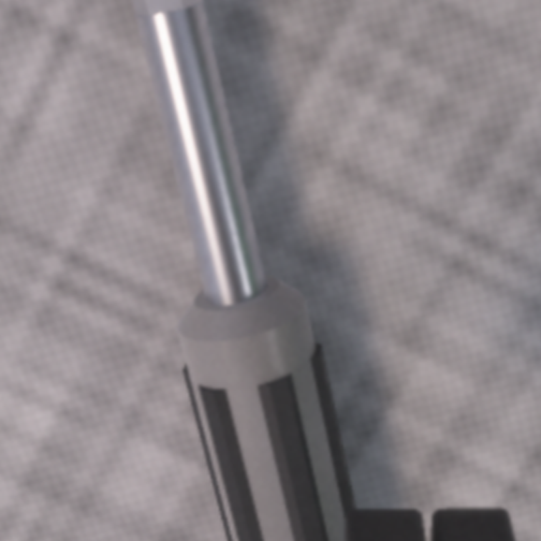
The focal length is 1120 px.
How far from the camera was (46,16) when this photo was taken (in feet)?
0.489

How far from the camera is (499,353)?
0.542 ft

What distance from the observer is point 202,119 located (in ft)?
0.458

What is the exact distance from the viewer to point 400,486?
0.570 feet

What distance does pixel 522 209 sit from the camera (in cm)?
15.7

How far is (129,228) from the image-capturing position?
0.523 feet

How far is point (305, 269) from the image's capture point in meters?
0.161

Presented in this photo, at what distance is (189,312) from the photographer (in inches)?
5.96

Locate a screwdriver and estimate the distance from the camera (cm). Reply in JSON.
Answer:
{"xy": [241, 329], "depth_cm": 14.5}
